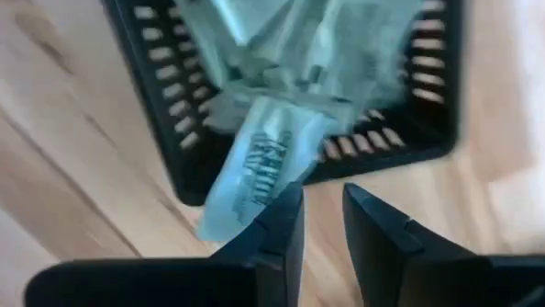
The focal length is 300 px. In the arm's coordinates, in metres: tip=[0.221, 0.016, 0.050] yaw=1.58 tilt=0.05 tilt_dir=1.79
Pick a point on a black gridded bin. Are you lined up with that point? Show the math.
Black gridded bin: pixel (402, 135)
Where the gripper would land: (323, 175)
Error right in the image ≈ 0.036 m
Error up in the image ≈ 0.012 m
Image right, in the arm's axes = (cos(yaw), sin(yaw)) = (cos(1.58), sin(1.58)) = (-0.009, 1.000)
Image up, in the arm's axes = (-sin(yaw), cos(yaw)) = (-1.000, -0.009)
Move = error right × image right + error up × image up = 0.036 × (-0.009, 1.000) + 0.012 × (-1.000, -0.009) = (-0.012, 0.036) m
Target = tip + move = (0.221, 0.016) + (-0.012, 0.036) = (0.209, 0.052) m
Length of the move = √((-0.012)² + 0.036²) = 0.038 m
Lined up (within 0.02 m)? 0.038 ≥ 0.02, so no
